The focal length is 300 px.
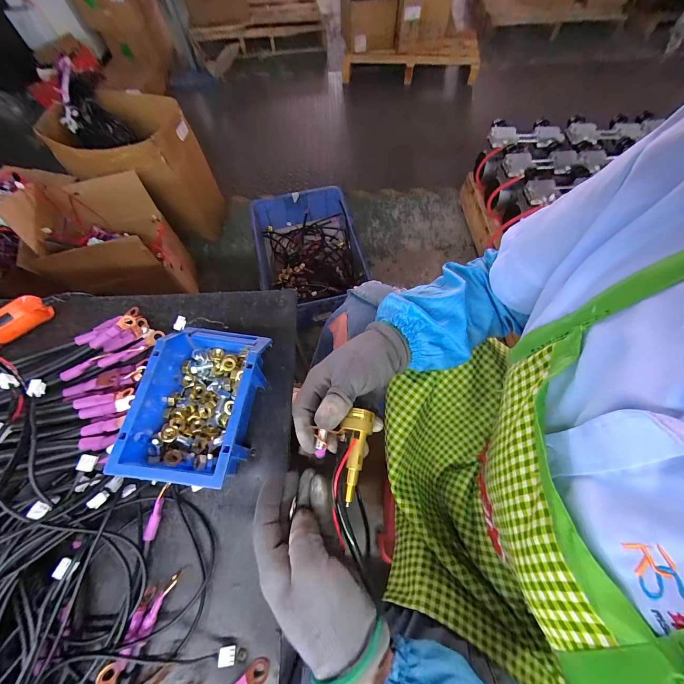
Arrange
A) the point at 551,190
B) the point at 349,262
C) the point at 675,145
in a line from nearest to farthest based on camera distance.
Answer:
the point at 675,145 < the point at 551,190 < the point at 349,262

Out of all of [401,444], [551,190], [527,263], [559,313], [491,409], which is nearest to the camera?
[559,313]

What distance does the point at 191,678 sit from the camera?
278 millimetres

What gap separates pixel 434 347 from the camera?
13.25 inches

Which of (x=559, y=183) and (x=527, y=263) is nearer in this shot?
(x=527, y=263)

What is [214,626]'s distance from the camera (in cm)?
29.4

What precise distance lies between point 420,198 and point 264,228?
2.774 feet

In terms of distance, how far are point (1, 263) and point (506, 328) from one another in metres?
1.561

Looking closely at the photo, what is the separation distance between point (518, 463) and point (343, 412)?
0.483ft

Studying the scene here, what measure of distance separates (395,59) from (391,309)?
2.241 m

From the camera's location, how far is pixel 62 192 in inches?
41.64

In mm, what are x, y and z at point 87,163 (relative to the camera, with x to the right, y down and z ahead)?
(-956, -669, 1113)

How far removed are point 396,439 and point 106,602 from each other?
351 mm

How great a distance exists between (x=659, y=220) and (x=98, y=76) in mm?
1900

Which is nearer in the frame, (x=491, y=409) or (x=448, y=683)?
(x=448, y=683)

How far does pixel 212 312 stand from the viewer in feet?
1.462

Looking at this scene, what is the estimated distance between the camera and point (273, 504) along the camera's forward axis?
0.273 metres

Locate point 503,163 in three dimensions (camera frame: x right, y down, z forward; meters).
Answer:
(0.637, -0.706, 1.170)

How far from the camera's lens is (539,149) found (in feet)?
3.857

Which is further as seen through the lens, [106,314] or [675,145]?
[106,314]

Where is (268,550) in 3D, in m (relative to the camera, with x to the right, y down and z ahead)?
(-0.061, 0.172, 0.244)

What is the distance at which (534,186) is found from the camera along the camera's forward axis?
43.23 inches

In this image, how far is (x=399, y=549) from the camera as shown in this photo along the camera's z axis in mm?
388
